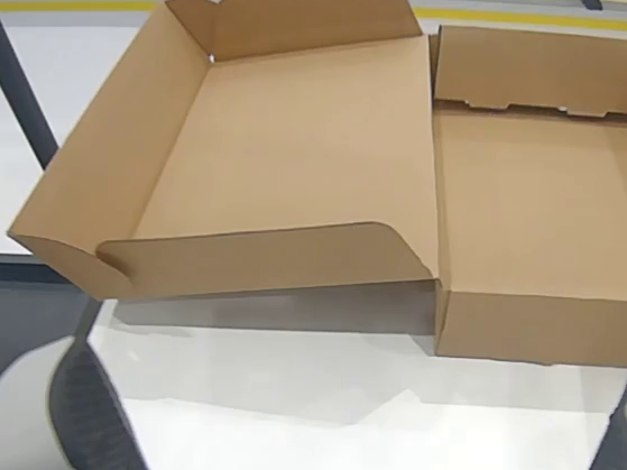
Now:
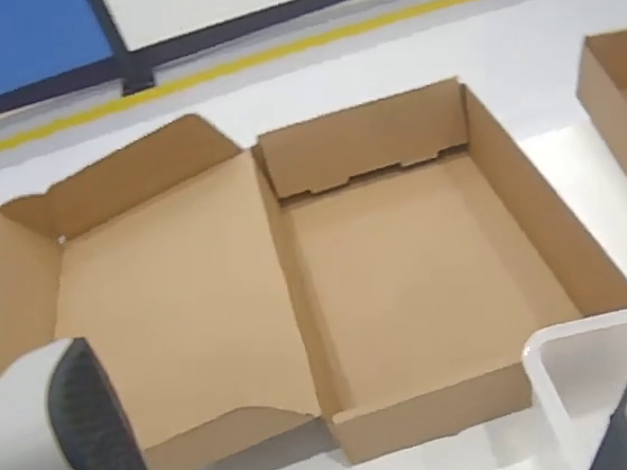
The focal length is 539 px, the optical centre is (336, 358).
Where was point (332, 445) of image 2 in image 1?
[425, 328]
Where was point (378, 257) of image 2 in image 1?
[517, 184]
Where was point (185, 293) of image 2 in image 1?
[324, 136]
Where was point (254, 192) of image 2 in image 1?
[423, 71]
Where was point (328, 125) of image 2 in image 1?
[513, 40]
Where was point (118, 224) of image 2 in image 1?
[272, 61]
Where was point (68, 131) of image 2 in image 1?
hidden
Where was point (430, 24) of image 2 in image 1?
hidden
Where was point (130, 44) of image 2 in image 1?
out of view
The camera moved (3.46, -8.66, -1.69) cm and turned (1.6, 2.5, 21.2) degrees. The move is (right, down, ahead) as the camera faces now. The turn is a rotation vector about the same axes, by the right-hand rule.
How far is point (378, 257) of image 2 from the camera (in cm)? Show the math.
In image 1: (517, 184)
Lens distortion: small
Corrected for the turn = (517, 184) rotated by (-1.6, -2.5, -21.2) degrees = (420, 154)
Disparity in y = 154 - 257 = -103 px
Pixels from centre = 154 - 358 = -204 px
Depth = (focal length * move down - pixels from centre * move ahead) / disparity = (539 * (-8.66) - (-204) * (-1.69)) / (-103) = (-4667.74 - 344.76) / (-103) = -5012.5 / (-103) = 48.7 cm
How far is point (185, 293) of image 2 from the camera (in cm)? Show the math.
In image 1: (324, 136)
Lens distortion: small
Corrected for the turn = (324, 136) rotated by (-1.6, -2.5, -21.2) degrees = (225, 175)
Disparity in y = 175 - 293 = -118 px
Pixels from centre = 175 - 358 = -183 px
Depth = (focal length * move down - pixels from centre * move ahead) / disparity = (539 * (-8.66) - (-183) * (-1.69)) / (-118) = (-4667.74 - 309.27) / (-118) = -4977.01 / (-118) = 42.2 cm
